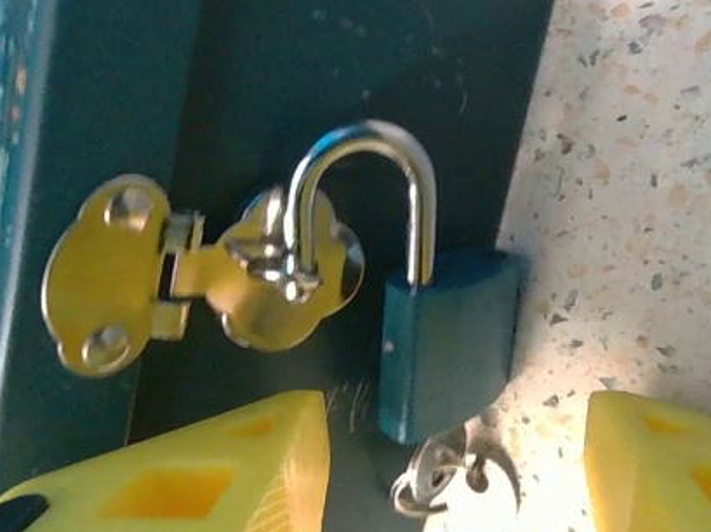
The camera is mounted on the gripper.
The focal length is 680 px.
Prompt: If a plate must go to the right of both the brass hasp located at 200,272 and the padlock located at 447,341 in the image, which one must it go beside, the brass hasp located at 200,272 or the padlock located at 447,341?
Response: the padlock

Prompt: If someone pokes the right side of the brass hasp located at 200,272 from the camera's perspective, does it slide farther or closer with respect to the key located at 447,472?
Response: farther

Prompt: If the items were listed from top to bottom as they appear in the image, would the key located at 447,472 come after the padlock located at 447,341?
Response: yes

